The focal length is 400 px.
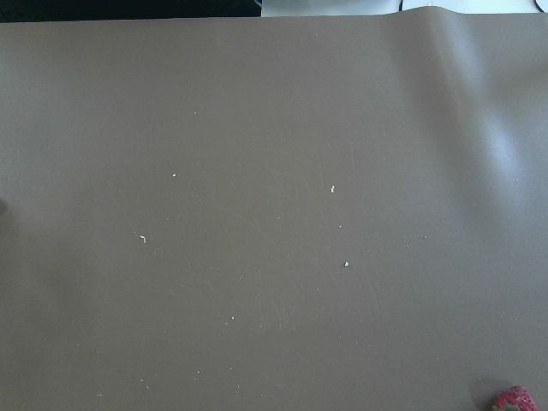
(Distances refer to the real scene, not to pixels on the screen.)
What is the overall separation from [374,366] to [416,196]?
0.526 ft

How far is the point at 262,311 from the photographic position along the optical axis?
0.332 m

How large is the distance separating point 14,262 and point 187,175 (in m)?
0.157

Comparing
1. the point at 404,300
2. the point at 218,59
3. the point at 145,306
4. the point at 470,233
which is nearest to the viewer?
the point at 145,306

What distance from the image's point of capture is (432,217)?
1.237ft

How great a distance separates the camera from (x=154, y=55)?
0.398 meters

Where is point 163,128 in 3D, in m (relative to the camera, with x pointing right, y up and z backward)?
(-0.105, 0.075, -0.374)

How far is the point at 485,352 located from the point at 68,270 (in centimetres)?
35.9

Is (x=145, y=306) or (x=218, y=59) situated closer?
(x=145, y=306)

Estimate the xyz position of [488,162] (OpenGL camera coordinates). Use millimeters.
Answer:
(217, 46, -403)

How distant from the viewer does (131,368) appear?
0.308m

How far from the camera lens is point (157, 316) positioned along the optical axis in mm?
322

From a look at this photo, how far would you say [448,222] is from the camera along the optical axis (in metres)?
0.377

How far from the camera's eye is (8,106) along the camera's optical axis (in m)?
0.363

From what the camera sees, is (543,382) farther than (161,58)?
No

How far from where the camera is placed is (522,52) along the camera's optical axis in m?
0.454

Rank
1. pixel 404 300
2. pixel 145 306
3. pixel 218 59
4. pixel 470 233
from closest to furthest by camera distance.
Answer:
pixel 145 306
pixel 404 300
pixel 470 233
pixel 218 59

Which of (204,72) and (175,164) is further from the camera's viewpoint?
(204,72)

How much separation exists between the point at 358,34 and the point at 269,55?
10.4 cm

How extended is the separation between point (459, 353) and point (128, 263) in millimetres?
291

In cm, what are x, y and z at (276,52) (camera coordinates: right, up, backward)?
(0.2, 16.2, -41.5)

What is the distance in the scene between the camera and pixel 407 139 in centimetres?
40.0

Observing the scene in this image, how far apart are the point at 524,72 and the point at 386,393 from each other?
0.378 m
